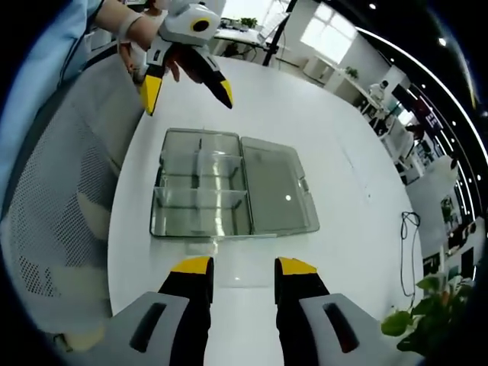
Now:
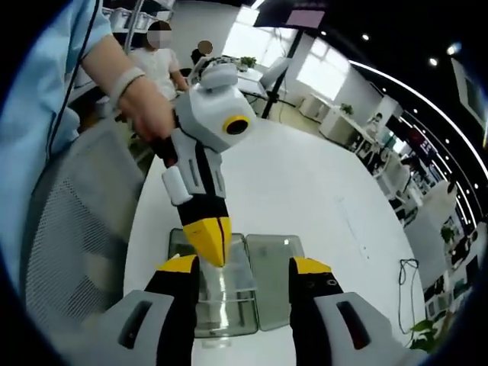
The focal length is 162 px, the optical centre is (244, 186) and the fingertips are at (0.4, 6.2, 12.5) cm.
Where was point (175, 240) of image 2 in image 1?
[170, 141]
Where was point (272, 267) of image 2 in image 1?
[268, 175]
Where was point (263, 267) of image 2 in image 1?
[258, 172]
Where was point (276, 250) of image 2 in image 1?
[272, 159]
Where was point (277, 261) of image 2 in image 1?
[273, 171]
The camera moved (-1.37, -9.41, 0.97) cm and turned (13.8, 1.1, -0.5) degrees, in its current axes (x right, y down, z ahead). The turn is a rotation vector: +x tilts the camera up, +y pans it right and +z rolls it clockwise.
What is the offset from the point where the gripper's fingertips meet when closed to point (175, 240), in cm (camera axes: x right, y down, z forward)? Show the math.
In image 1: (170, 141)
Lens distortion: too large to triangulate
Estimated depth ≈ 21.3 cm
Right of the camera ≈ -10.1 cm
Down from the camera ≈ 8.0 cm
Offset = (right, down, depth) - fingertips = (-10.1, 8.0, 21.3) - (0.4, 6.2, 12.5) = (-10.5, 1.8, 8.8) cm
Between the fingers? no
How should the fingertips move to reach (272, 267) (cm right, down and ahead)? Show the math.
In image 1: (268, 175)
Lens distortion: too large to triangulate
Estimated depth ≈ 24.4 cm
Right of the camera ≈ 4.7 cm
Down from the camera ≈ 13.6 cm
Offset = (right, down, depth) - fingertips = (4.7, 13.6, 24.4) - (0.4, 6.2, 12.5) = (4.3, 7.4, 11.9) cm
Between the fingers? no
